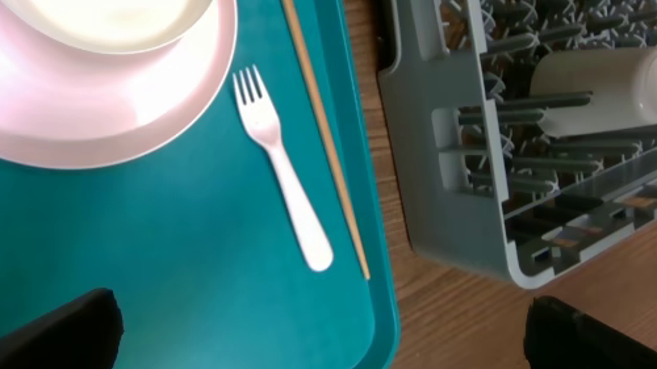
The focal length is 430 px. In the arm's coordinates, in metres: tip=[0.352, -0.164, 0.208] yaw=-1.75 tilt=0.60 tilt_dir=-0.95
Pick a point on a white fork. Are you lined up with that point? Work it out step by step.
White fork: at (260, 120)
Where the gripper would land if it went straight down: (188, 198)
Gap right in the picture ≈ 0.048 m
Gap up in the picture ≈ 0.054 m
Picture right, in the arm's axes = (cos(yaw), sin(yaw)) = (cos(-1.75), sin(-1.75)) = (-0.178, -0.984)
Picture up, in the arm's axes = (-sin(yaw), cos(yaw)) = (0.984, -0.178)
Move = gap right × picture right + gap up × picture up = 0.048 × (-0.178, -0.984) + 0.054 × (0.984, -0.178) = (0.045, -0.057) m
Goal = tip + move = (0.352, -0.164) + (0.045, -0.057) = (0.397, -0.221) m
Distance to move = √(0.045² + (-0.057)²) = 0.073 m
Lined up (within 0.02 m)? 0.073 ≥ 0.02, so no
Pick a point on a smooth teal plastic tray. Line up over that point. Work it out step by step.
Smooth teal plastic tray: at (160, 227)
Where the gripper would land if it went straight down: (188, 198)
Gap right in the picture ≈ -0.017 m
Gap up in the picture ≈ -0.018 m
Picture right, in the arm's axes = (cos(yaw), sin(yaw)) = (cos(-1.75), sin(-1.75)) = (-0.178, -0.984)
Picture up, in the arm's axes = (-sin(yaw), cos(yaw)) = (0.984, -0.178)
Move = gap right × picture right + gap up × picture up = -0.017 × (-0.178, -0.984) + (-0.018) × (0.984, -0.178) = (-0.015, 0.020) m
Goal = tip + move = (0.352, -0.164) + (-0.015, 0.020) = (0.337, -0.144) m
Distance to move = √((-0.015)² + 0.020²) = 0.025 m
Lined up already (within 0.02 m)? 0.025 ≥ 0.02, so no
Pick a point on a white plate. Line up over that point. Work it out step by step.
White plate: at (55, 107)
Where the gripper would land if it went straight down: (188, 198)
Gap right in the picture ≈ -0.076 m
Gap up in the picture ≈ 0.058 m
Picture right, in the arm's axes = (cos(yaw), sin(yaw)) = (cos(-1.75), sin(-1.75)) = (-0.178, -0.984)
Picture up, in the arm's axes = (-sin(yaw), cos(yaw)) = (0.984, -0.178)
Move = gap right × picture right + gap up × picture up = -0.076 × (-0.178, -0.984) + 0.058 × (0.984, -0.178) = (0.071, 0.064) m
Goal = tip + move = (0.352, -0.164) + (0.071, 0.064) = (0.423, -0.100) m
Distance to move = √(0.071² + 0.064²) = 0.096 m
Lined up already (within 0.02 m)? 0.096 ≥ 0.02, so no
